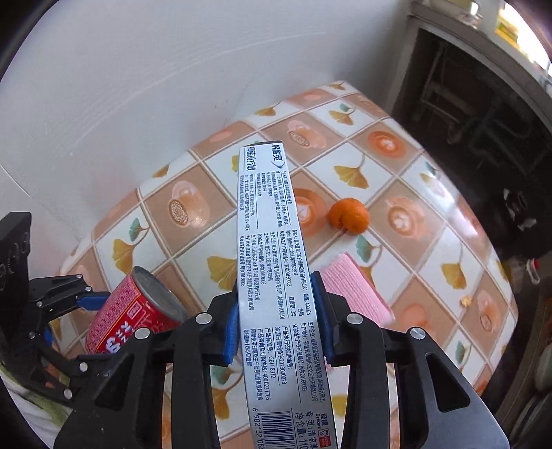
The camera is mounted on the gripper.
- Is the point at column 434, row 194 more in the foreground than the toothpaste box at column 273, row 269? True or false?
- false
- Work out how far the point at column 290, row 345 is from the camera's viewpoint.
- 3.0 inches
- Along the viewing direction, how far away is the point at column 256, row 402?
- 2.5 inches
- I'm trying to figure out if the point at column 276, row 158 or the point at column 351, row 74 is closer to the camera. Which?
- the point at column 276, row 158
- Report the depth value at the point at column 412, row 168.
- 10.6 inches
